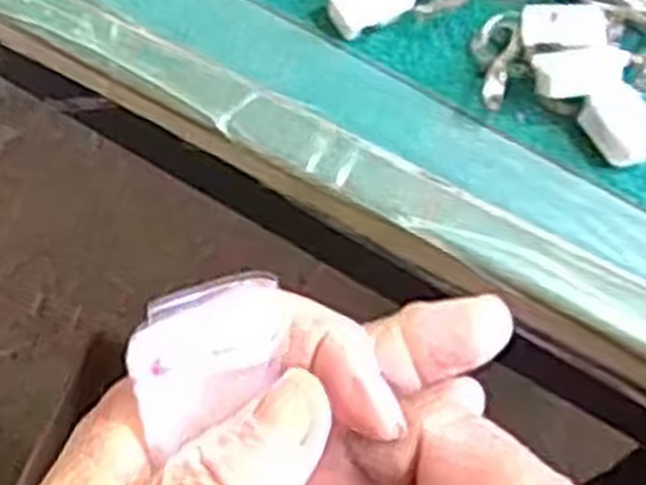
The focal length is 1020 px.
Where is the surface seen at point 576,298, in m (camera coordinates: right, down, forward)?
(0.081, 0.018, 0.359)

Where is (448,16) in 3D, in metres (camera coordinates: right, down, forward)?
(0.046, -0.085, 0.394)

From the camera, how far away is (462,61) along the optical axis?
389 millimetres

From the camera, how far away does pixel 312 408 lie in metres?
0.22

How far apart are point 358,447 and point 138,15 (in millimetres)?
203

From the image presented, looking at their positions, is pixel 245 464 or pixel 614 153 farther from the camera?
pixel 614 153

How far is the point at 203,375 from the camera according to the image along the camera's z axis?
0.22 m

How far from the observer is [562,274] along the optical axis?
0.36m

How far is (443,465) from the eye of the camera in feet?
0.76

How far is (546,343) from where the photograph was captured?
1.219 feet

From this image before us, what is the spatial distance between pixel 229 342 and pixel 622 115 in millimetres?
202

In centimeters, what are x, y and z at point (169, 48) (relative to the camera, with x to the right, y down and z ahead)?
(-5.6, -7.2, 37.2)

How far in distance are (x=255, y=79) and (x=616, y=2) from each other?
0.429 ft

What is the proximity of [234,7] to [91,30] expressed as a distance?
2.20 inches

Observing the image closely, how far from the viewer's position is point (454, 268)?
36.5 centimetres

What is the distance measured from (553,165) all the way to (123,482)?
8.49 inches

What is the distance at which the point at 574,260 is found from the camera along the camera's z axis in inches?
14.27

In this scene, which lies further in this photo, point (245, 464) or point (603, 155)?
point (603, 155)

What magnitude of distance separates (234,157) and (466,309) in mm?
140

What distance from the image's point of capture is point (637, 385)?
36.8 centimetres
